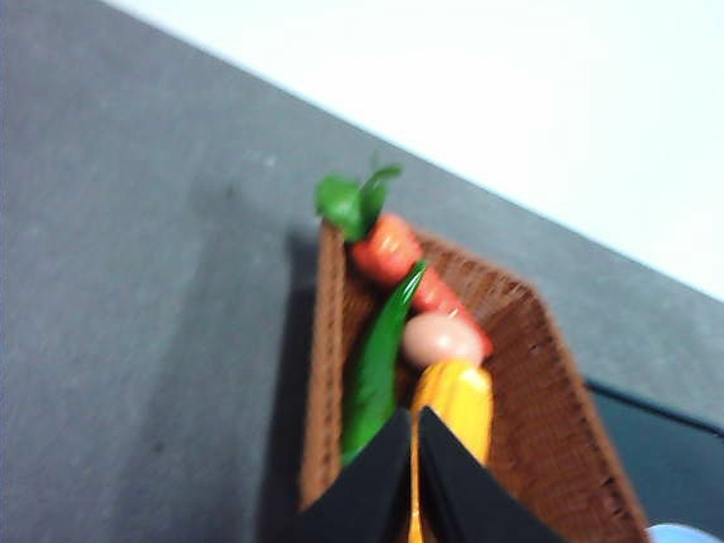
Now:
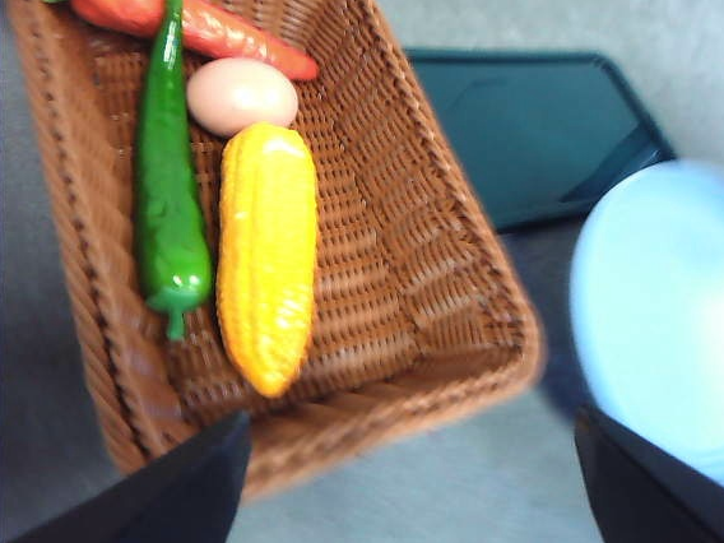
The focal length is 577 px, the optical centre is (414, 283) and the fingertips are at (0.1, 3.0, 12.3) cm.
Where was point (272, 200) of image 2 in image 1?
[460, 410]
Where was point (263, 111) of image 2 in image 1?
[457, 355]
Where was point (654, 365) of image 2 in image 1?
out of view
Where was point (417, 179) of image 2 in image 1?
[570, 451]
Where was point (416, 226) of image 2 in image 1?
[562, 494]
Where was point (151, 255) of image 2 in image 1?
[356, 421]
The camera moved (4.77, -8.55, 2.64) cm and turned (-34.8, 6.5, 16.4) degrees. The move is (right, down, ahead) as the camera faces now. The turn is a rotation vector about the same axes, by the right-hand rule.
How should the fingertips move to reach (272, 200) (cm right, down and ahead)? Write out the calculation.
Match in image 1: (460, 410)
Lens distortion: small
With the camera's turn undone = (460, 410) rotated by (34.8, -6.5, -16.4) degrees = (376, 40)
Disparity in y = 40 − 200 = -160 px
Pixels from centre = 40 − 283 = -243 px
Depth = (focal length × move down − pixels from centre × move ahead) ÷ disparity = (577 × (-8.55) − (-243) × 2.64) ÷ (-160) = (-4933.35 − (-641.52)) ÷ (-160) = -4291.83 ÷ (-160) = 26.8 cm
Right of the camera = (x − centre x) × depth ÷ focal length = (272 − 414) × 26.8 ÷ 577 = -6.6 cm
Down from the camera = (y − centre y) × depth ÷ focal length = (200 − 283) × 26.8 ÷ 577 = -3.9 cm
Offset = (right, down, depth) − fingertips = (-6.6, -3.9, 26.8) − (0.1, 3.0, 12.3) = (-6.7, -6.9, 14.5) cm
Between the fingers? no
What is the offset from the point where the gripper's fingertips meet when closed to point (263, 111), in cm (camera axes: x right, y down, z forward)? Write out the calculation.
Match in image 1: (457, 355)
Lens distortion: small
With the camera's turn undone = (457, 355) rotated by (34.8, -6.5, -16.4) degrees = (357, -22)
Disparity in y = -22 − 111 = -133 px
Pixels from centre = -22 − 283 = -305 px
Depth = (focal length × move down − pixels from centre × move ahead) ÷ disparity = (577 × (-8.55) − (-305) × 2.64) ÷ (-133) = (-4933.35 − (-805.2)) ÷ (-133) = -4128.15 ÷ (-133) = 31.0 cm
Right of the camera = (x − centre x) × depth ÷ focal length = (263 − 414) × 31.0 ÷ 577 = -8.1 cm
Down from the camera = (y − centre y) × depth ÷ focal length = (111 − 283) × 31.0 ÷ 577 = -9.2 cm
Offset = (right, down, depth) − fingertips = (-8.1, -9.2, 31.0) − (0.1, 3.0, 12.3) = (-8.2, -12.2, 18.7) cm
Between the fingers? no
